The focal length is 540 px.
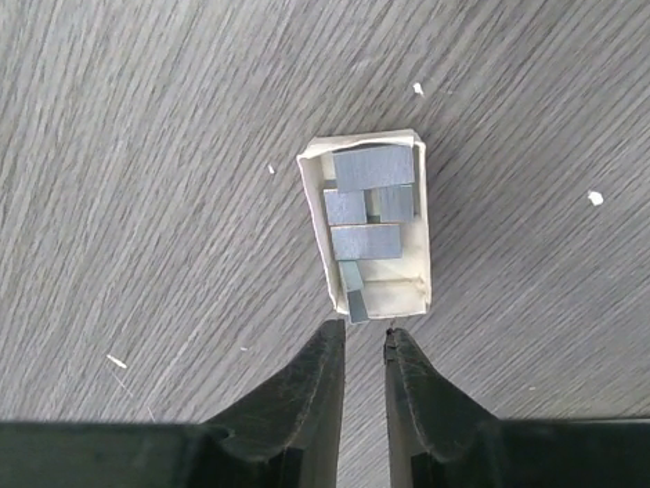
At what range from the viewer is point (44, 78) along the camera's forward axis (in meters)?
0.161

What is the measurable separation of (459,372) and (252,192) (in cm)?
10.2

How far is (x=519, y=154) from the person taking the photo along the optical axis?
0.151m

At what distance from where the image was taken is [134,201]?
179mm

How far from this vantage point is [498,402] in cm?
20.6

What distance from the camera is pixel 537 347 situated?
7.40 inches

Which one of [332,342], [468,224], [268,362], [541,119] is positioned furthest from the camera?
[268,362]

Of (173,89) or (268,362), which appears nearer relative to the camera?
(173,89)

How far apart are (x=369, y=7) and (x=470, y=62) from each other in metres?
0.029

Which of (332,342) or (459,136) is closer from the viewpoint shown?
(332,342)

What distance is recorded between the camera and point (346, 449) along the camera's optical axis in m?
0.234

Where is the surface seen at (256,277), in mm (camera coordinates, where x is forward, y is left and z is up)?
(189, 23, -12)

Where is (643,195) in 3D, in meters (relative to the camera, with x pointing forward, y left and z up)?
(0.152, -0.094, 0.014)

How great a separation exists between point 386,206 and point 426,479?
0.337ft

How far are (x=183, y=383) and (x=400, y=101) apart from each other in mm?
145

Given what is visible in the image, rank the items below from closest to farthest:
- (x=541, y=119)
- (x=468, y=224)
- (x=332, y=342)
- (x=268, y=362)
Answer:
(x=332, y=342) → (x=541, y=119) → (x=468, y=224) → (x=268, y=362)

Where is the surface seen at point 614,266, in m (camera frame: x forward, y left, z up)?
(0.166, -0.093, -0.007)

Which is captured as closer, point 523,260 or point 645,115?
point 645,115

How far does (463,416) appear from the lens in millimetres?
79

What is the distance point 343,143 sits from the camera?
0.143 metres

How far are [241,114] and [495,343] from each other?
0.381ft

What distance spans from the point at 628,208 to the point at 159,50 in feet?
0.461

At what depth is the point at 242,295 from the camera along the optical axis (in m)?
0.194
